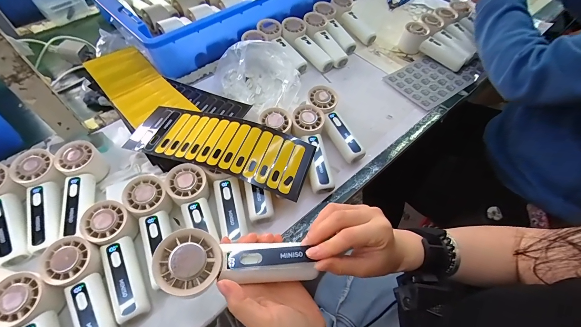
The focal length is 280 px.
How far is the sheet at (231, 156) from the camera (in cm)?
44.8
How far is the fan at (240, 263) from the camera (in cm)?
26.2
